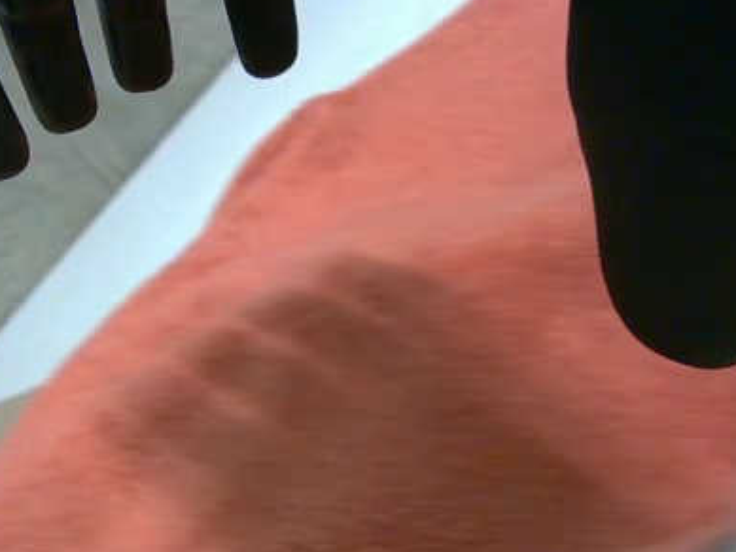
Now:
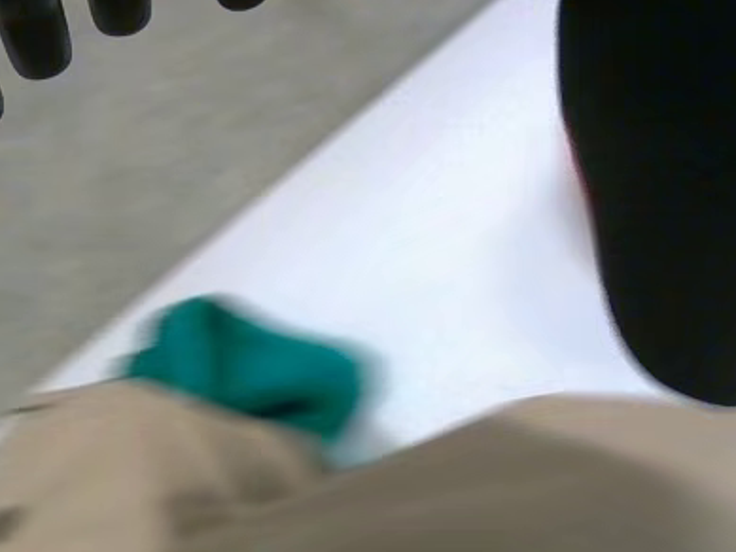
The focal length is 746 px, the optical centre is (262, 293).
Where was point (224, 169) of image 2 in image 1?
[0, 257]
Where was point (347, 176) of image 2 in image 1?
[118, 248]
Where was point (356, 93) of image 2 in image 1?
[121, 162]
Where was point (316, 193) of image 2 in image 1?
[93, 269]
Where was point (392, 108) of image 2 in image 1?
[155, 173]
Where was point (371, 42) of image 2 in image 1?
[126, 112]
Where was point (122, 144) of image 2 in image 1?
out of view
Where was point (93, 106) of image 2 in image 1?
out of view
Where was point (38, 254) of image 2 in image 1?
out of view
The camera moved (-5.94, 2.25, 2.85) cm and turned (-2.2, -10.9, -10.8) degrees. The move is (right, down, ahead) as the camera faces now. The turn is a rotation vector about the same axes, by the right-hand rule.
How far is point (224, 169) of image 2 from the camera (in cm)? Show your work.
Match in image 1: (0, 257)
Lens distortion: small
Corrected for the turn = (0, 257) rotated by (2.2, 10.9, 10.8) degrees = (163, 197)
Disparity in x = 163 − 224 = -61 px
Pixels from centre = 163 − 262 = -99 px
Depth = (focal length × move right − pixels from centre × move ahead) ÷ disparity = (746 × (-5.94) − (-99) × 2.85) ÷ (-61) = (-4431.24 − (-282.15)) ÷ (-61) = -4149.09 ÷ (-61) = 68.0 cm
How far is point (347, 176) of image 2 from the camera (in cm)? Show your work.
Match in image 1: (118, 248)
Lens distortion: small
Corrected for the turn = (118, 248) rotated by (2.2, 10.9, 10.8) degrees = (274, 208)
Disparity in x = 274 − 347 = -73 px
Pixels from centre = 274 − 262 = 12 px
Depth = (focal length × move right − pixels from centre × move ahead) ÷ disparity = (746 × (-5.94) − 12 × 2.85) ÷ (-73) = (-4431.24 − 34.2) ÷ (-73) = -4465.44 ÷ (-73) = 61.2 cm
